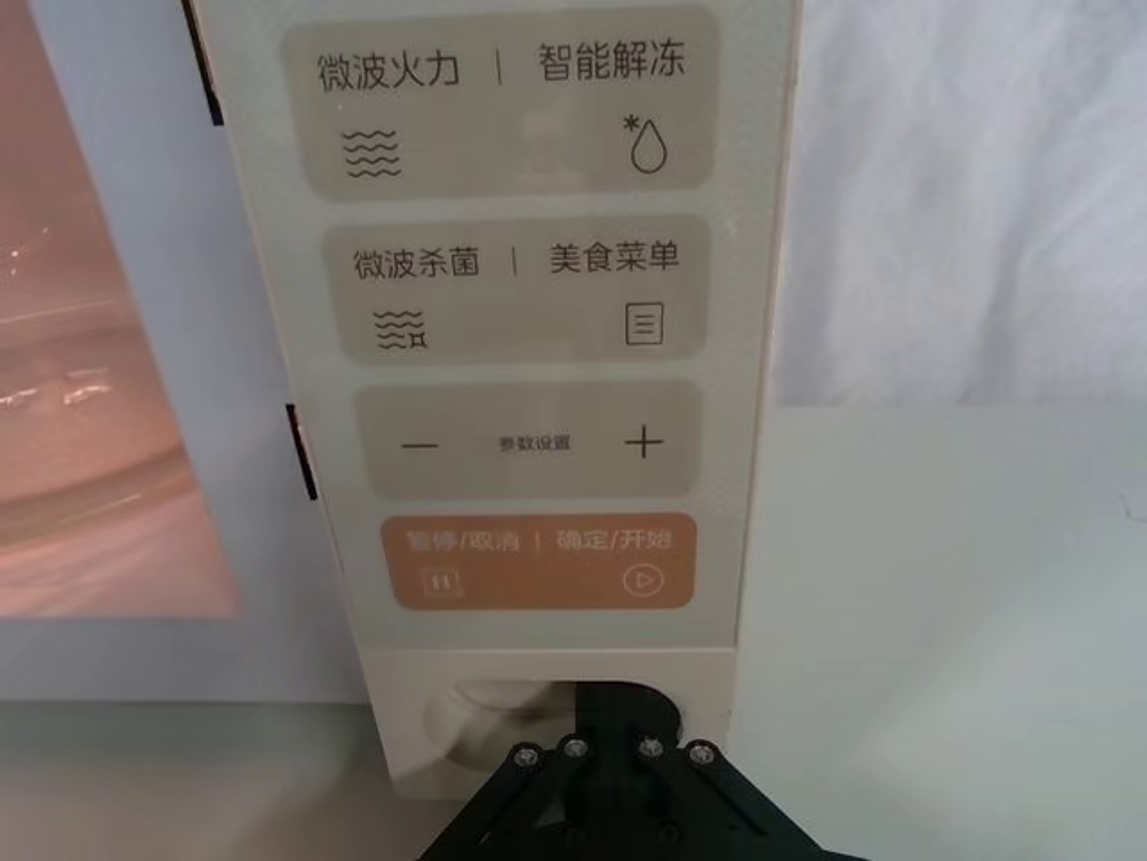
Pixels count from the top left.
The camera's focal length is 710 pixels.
As the crow flies, the orange key at [540, 560] to the button at [470, 718] is 49 millimeters.
Of the button and the orange key, the camera is closer to the orange key.
The length of the orange key is about 59 millimeters.
